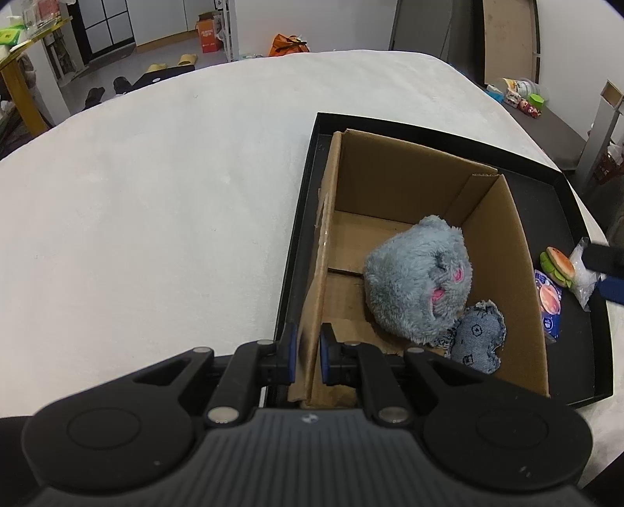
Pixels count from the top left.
the point at 214,496 depth estimate - 3 centimetres
closer: the point at 416,307 or the point at 425,131 - the point at 416,307
camera depth of the point at 421,276 - 17 centimetres
spatial distance the point at 416,307 to the point at 352,117 - 24 centimetres
depth to the point at 260,217 - 28 centimetres
nearer to lens (the point at 352,117 / the point at 135,391) - the point at 135,391
